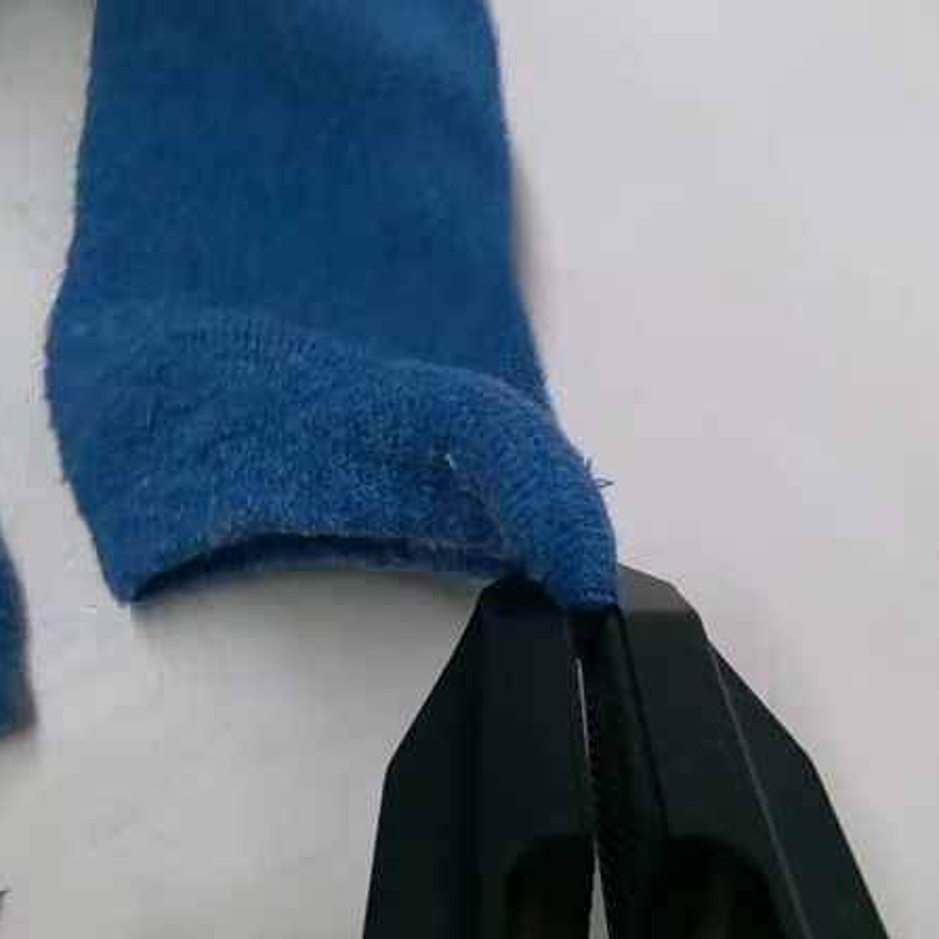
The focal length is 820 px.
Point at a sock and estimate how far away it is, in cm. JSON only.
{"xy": [297, 377], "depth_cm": 11.3}
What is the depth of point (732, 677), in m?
0.071
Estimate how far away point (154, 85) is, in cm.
14.1
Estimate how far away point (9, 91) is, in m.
0.150
